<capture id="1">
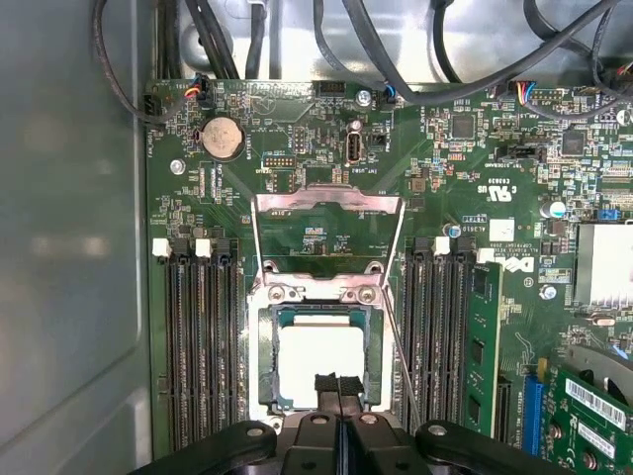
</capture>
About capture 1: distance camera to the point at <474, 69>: 0.212 m.
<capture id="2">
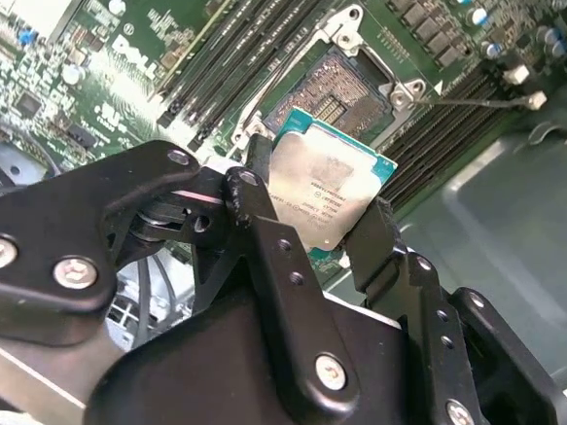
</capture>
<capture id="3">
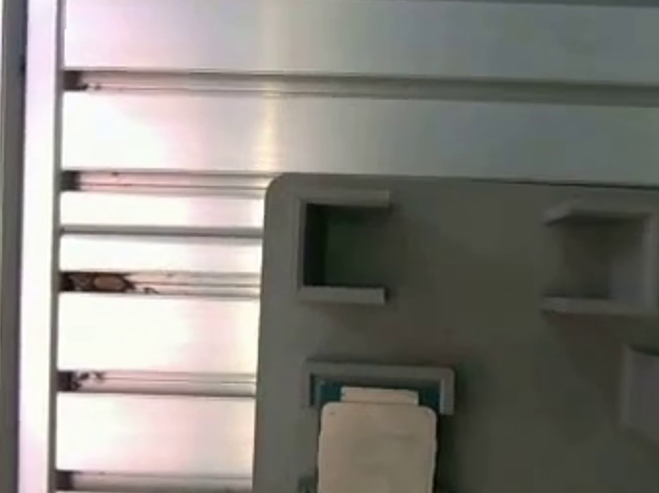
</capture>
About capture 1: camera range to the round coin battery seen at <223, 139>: 0.195 m.
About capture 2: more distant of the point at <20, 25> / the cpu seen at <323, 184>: The point at <20, 25>.
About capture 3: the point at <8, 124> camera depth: 0.313 m.
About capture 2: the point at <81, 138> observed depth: 0.233 m.
